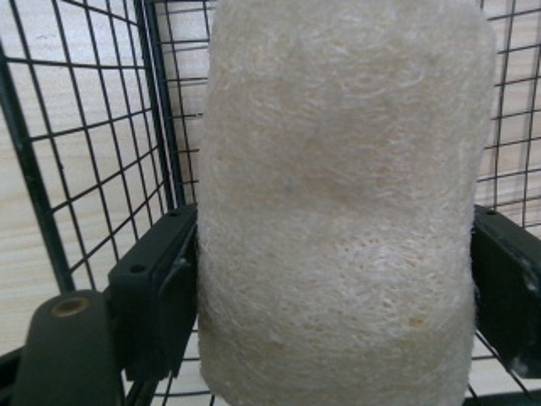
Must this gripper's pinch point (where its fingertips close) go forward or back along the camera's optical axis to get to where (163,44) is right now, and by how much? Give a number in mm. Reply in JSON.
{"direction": "forward", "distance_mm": 22}

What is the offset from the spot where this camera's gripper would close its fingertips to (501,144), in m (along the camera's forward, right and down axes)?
(0.036, 0.081, -0.032)

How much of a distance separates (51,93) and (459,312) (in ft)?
0.494

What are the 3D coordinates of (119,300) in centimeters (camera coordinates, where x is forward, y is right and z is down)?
(6.6, -2.7, 1.7)

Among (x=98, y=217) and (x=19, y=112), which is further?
(x=98, y=217)

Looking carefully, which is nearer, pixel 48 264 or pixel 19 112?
pixel 19 112

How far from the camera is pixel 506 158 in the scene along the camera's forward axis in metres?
0.151

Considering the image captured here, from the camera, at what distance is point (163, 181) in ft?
0.481

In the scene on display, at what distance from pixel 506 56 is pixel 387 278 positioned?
12.6cm

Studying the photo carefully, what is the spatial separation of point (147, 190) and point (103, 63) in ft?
0.163

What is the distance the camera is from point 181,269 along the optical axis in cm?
7.5

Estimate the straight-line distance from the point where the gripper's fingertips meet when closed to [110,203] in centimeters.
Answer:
9.3

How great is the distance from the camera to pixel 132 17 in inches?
5.16

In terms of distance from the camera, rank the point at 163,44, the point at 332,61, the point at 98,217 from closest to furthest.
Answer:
the point at 332,61 < the point at 163,44 < the point at 98,217

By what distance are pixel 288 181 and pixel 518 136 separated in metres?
0.135

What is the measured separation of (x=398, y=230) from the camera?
0.063 metres

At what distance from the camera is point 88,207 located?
155mm

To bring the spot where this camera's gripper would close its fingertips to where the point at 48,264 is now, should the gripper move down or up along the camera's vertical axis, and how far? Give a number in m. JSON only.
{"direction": "down", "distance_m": 0.019}

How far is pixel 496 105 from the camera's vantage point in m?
0.145

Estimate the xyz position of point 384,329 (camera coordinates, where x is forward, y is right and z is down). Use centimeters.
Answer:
(6.4, 2.0, 2.2)

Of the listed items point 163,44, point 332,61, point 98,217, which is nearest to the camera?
point 332,61

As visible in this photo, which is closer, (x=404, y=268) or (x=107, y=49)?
(x=404, y=268)

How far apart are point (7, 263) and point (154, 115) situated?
0.093m

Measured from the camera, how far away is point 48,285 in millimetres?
167

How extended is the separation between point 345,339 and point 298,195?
2.7 centimetres

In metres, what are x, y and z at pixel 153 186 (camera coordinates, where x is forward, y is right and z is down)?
(0.153, -0.048, -0.007)

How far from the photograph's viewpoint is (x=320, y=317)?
0.064 meters
